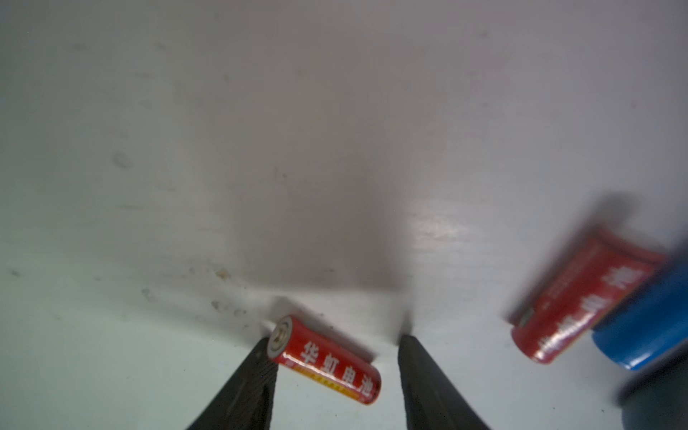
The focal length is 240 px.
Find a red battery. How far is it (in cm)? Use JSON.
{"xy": [327, 361], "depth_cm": 8.5}
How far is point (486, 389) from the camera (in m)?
0.12
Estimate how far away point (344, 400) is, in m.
0.12
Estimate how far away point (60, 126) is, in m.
0.05
